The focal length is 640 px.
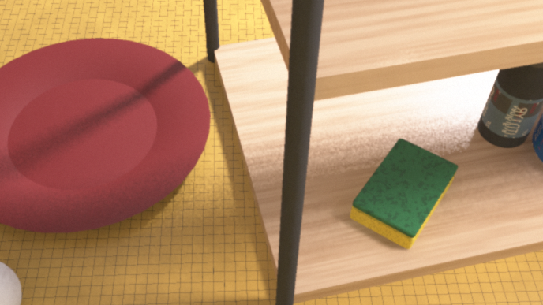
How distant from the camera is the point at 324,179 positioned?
57.9cm

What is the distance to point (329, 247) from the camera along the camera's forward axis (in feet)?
1.751

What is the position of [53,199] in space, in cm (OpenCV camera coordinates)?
(-19.4, 4.2, 56.8)

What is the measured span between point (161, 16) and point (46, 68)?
0.486 ft

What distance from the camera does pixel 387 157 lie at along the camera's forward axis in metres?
0.565

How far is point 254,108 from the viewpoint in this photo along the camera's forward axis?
63.3 cm

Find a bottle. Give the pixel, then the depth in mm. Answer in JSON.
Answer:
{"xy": [515, 103], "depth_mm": 564}

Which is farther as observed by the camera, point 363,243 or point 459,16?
point 363,243

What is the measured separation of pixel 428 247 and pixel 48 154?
1.172 feet

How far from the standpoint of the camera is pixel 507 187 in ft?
1.894

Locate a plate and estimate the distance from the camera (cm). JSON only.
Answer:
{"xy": [77, 135], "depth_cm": 62.3}

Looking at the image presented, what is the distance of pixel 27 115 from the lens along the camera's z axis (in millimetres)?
639

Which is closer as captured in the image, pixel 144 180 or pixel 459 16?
pixel 459 16

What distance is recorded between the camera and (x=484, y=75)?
669mm

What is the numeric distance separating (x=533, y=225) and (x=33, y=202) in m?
0.433

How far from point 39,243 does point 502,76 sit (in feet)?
1.394

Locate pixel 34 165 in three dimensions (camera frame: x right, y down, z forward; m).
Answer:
(-0.222, 0.012, 0.599)

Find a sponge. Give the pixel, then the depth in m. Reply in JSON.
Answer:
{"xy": [403, 192], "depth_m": 0.541}

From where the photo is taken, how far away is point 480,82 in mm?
663
